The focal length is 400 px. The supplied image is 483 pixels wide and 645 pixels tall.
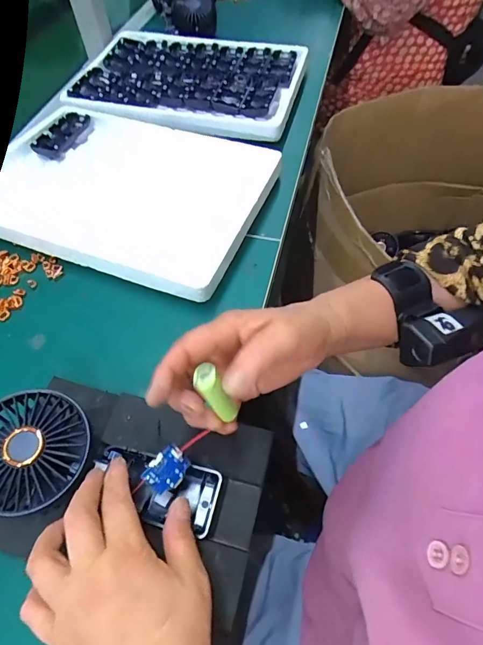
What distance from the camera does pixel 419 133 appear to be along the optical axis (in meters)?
0.873

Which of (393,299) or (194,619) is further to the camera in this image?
(393,299)

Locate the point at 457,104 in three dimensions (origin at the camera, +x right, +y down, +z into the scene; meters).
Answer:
(0.414, -0.418, 0.763)

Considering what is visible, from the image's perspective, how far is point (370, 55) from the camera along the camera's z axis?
885 mm

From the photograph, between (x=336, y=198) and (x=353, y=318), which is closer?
(x=353, y=318)

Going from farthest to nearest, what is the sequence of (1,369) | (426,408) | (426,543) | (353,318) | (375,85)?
(375,85) > (1,369) > (353,318) > (426,408) > (426,543)

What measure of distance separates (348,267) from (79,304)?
0.390 m

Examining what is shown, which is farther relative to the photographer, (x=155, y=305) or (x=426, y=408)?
(x=155, y=305)

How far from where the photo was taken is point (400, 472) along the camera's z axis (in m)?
0.276

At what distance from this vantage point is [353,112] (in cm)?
77.6

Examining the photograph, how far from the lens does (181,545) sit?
0.821ft

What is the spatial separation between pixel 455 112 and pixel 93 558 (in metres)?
0.942

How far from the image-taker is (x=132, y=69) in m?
0.650

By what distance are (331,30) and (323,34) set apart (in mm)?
15

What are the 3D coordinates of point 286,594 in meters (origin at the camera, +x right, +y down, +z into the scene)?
(0.052, 0.308, 0.453)

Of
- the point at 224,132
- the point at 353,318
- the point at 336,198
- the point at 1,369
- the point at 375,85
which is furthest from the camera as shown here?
the point at 375,85

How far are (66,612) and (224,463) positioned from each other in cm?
13.0

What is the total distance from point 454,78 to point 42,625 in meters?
1.275

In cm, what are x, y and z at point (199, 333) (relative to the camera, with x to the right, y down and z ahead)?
(-2.8, 0.7, 26.4)

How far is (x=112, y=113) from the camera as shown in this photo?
56.9 centimetres

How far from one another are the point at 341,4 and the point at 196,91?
437 millimetres

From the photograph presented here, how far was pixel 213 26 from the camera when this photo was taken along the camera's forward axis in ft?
2.402

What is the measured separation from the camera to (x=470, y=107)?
2.526 ft
